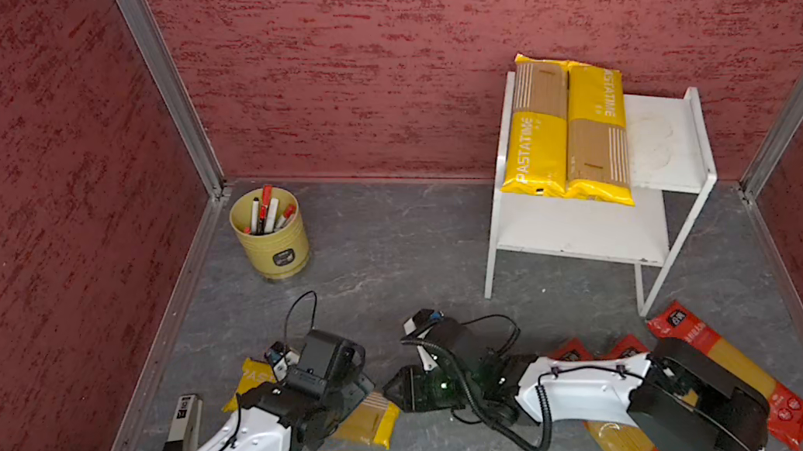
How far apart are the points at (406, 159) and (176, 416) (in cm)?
65.4
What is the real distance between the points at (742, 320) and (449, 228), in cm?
57.6
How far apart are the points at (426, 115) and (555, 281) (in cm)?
41.3
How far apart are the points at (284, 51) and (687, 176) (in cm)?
72.2
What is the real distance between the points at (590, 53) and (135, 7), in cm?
77.8
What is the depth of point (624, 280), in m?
1.08
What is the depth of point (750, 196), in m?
1.27
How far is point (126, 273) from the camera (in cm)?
94.7
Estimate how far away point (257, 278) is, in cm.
105.9
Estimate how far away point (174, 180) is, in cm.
111.2
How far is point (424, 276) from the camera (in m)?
1.08
